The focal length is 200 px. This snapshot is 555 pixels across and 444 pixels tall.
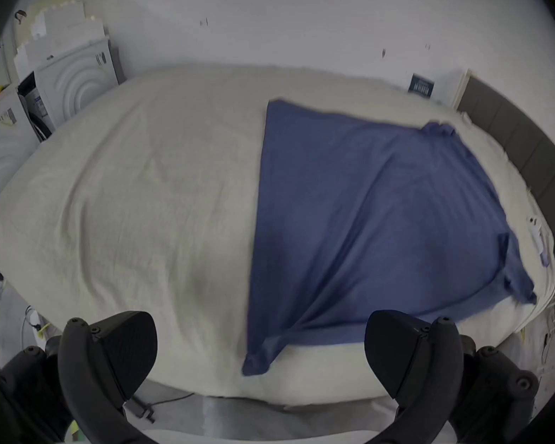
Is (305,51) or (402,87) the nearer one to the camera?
(305,51)

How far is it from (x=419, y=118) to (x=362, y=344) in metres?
0.725

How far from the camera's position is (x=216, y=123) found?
1.202 ft

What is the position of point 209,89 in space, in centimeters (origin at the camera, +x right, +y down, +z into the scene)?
(-19.8, -39.6, 48.9)

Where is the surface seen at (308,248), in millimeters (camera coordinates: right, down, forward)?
(35, 30, 223)

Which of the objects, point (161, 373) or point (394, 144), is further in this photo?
point (394, 144)

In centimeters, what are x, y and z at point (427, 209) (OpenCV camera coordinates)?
(25.2, -1.8, 27.7)

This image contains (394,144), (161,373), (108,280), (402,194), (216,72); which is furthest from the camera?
(216,72)

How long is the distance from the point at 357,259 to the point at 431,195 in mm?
224

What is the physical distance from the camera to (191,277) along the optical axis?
0.639ft

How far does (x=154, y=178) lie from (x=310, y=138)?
10.95 inches

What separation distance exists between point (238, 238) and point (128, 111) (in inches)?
21.41

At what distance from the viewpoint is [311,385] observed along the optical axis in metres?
0.149

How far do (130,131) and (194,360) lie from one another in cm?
46.8

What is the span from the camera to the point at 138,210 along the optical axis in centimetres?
23.3

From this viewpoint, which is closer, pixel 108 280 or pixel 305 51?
pixel 108 280

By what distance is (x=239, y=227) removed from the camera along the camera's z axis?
0.770 feet

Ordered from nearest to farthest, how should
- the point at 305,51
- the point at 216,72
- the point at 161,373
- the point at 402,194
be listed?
the point at 161,373, the point at 402,194, the point at 216,72, the point at 305,51

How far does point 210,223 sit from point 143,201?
0.114m

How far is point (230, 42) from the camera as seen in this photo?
75.1 centimetres

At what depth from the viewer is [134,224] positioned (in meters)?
0.220

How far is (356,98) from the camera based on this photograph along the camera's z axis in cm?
54.0

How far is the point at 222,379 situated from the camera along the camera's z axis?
149 mm
